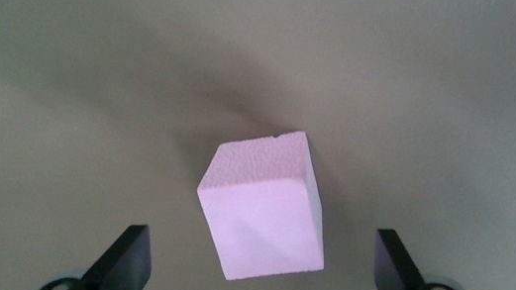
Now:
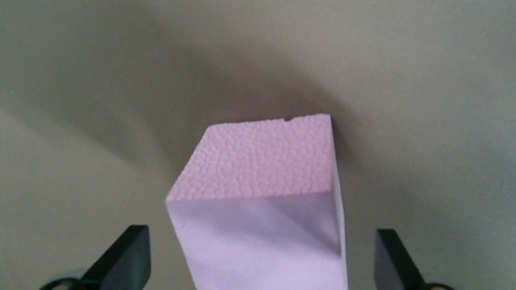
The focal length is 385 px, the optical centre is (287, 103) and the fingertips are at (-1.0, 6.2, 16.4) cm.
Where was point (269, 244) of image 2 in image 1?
[266, 216]
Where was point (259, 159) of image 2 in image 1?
[257, 162]
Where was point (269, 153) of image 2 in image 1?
[263, 158]
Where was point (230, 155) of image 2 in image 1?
[237, 161]
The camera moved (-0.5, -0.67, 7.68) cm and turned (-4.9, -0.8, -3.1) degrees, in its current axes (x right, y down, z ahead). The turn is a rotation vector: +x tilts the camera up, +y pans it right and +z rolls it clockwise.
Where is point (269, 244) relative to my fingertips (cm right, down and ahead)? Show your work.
Match in image 1: (266, 216)
Lens distortion: small
Without the rotation = (266, 216) rotated by (4.9, 0.8, 3.1) degrees = (267, 180)
Shift in y = 180 - 244 = -64 px
Pixels from centre = 180 - 103 = 77 px
Depth = (focal length * move down - pixels from centre * move ahead) / shift = (385 * (-0.67) - 77 * 7.68) / (-64) = (-257.95 - 591.36) / (-64) = -849.31 / (-64) = 13.3 cm
Right of the camera = (x - centre x) * depth / focal length = (269 - 287) * 13.3 / 385 = -0.6 cm
Down from the camera = (y - centre y) * depth / focal length = (244 - 103) * 13.3 / 385 = 4.9 cm
Offset = (right, down, depth) - fingertips = (-0.6, 4.9, 13.3) - (-1.0, 6.2, 16.4) = (0.4, -1.3, -3.1) cm
Between the fingers? maybe
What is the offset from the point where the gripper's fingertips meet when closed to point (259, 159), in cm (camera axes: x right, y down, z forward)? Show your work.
Match in image 1: (257, 162)
Lens distortion: small
Without the rotation = (257, 162) rotated by (4.9, 0.8, 3.1) degrees = (260, 127)
Shift in y = 127 - 159 = -32 px
Pixels from centre = 127 - 103 = 24 px
Depth = (focal length * move down - pixels from centre * move ahead) / shift = (385 * (-0.67) - 24 * 7.68) / (-32) = (-257.95 - 184.32) / (-32) = -442.27 / (-32) = 13.8 cm
Right of the camera = (x - centre x) * depth / focal length = (259 - 287) * 13.8 / 385 = -1.0 cm
Down from the camera = (y - centre y) * depth / focal length = (159 - 103) * 13.8 / 385 = 2.0 cm
Offset = (right, down, depth) - fingertips = (-1.0, 2.0, 13.8) - (-1.0, 6.2, 16.4) = (0.0, -4.2, -2.6) cm
Between the fingers? no
